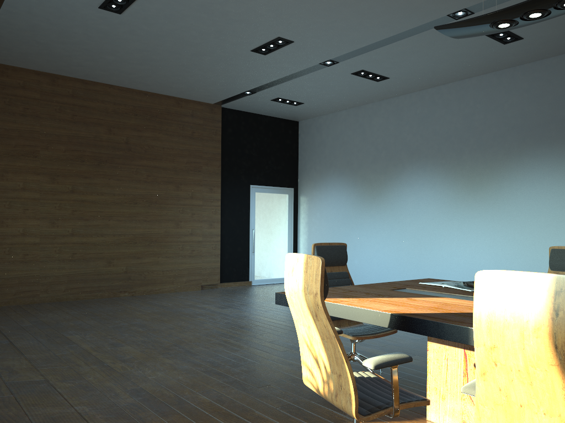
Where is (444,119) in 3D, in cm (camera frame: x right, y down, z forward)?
(275, -195, 829)

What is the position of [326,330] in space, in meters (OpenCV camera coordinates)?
(0.20, 0.44, 2.23)

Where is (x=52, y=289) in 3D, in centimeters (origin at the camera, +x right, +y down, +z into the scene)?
(-374, 91, 795)

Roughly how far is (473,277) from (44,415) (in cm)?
659

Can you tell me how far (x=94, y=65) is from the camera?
24.5 feet

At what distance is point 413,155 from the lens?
8.78 m

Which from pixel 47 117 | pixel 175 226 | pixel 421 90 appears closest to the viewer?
pixel 47 117

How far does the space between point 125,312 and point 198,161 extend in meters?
3.64

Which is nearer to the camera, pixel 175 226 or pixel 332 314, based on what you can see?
pixel 332 314

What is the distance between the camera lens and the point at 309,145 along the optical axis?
36.1 feet

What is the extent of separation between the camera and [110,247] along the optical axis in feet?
28.0

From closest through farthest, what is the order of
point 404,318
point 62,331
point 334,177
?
1. point 404,318
2. point 62,331
3. point 334,177

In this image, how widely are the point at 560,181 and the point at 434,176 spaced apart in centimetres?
206

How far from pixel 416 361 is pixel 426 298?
1.68 meters

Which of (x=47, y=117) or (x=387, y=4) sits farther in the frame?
(x=47, y=117)

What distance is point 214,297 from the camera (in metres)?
8.72

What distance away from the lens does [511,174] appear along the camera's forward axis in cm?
738

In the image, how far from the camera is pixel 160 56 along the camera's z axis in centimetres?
706

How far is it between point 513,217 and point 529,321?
6537 mm

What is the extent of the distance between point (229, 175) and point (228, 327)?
15.5ft

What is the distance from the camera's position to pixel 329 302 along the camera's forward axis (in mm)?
2975

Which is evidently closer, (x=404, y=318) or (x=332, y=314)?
(x=404, y=318)

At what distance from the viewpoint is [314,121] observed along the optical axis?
35.7 feet
